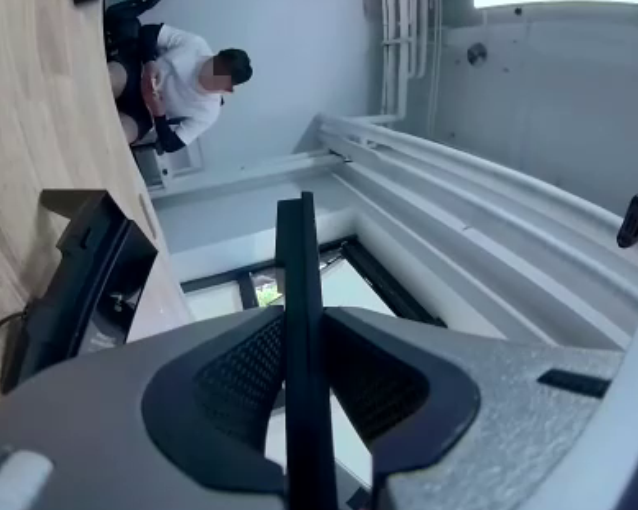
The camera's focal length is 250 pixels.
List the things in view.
Gripper, seated person, wooden surface, black device, windows, pipes
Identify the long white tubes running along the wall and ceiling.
They are white pipes.
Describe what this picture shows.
A sideways wide-angle view from a gripper shows its dark jaws in front of a room with a seated person, a wooden surface, windows and white pipes.
Is the spot at pixel (484,27) in excess of 3 m from the lens?
no
